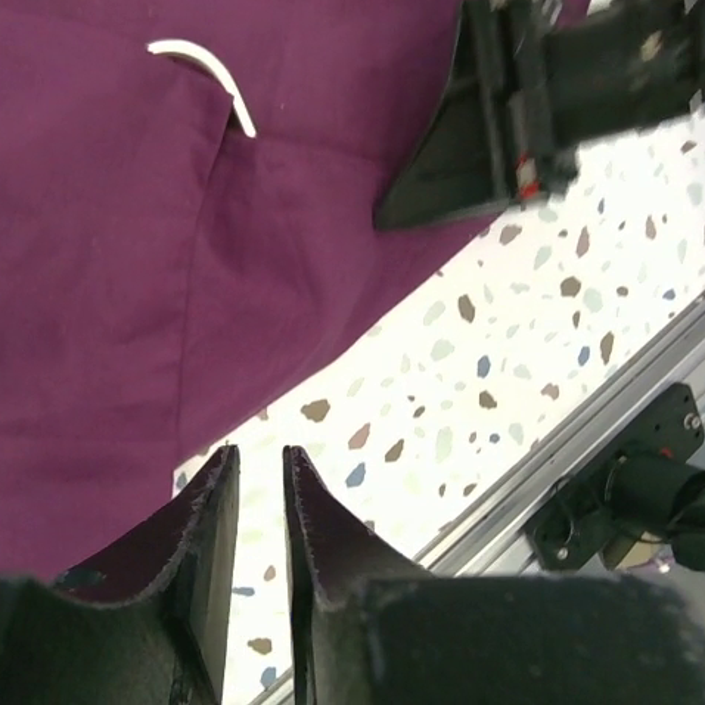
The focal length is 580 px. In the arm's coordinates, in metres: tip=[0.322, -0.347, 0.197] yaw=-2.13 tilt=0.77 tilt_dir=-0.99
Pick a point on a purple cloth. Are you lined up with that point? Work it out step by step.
Purple cloth: pixel (73, 278)
Spot straight below the gripper: (163, 364)
Offset right in the picture ≈ -0.039 m
Offset up in the picture ≈ 0.042 m
Picture right, in the arm's axes = (cos(yaw), sin(yaw)) = (cos(-2.13), sin(-2.13)) = (-0.531, -0.848)
Picture up, in the arm's axes = (-sin(yaw), cos(yaw)) = (0.848, -0.531)
Move = offset right × picture right + offset up × picture up = -0.039 × (-0.531, -0.848) + 0.042 × (0.848, -0.531) = (0.056, 0.011) m
New position = tip + move = (0.322, -0.347) + (0.056, 0.011) = (0.378, -0.336) m
Distance to move = √(0.056² + 0.011²) = 0.057 m
Lined up (within 0.02 m)? 0.057 ≥ 0.02, so no
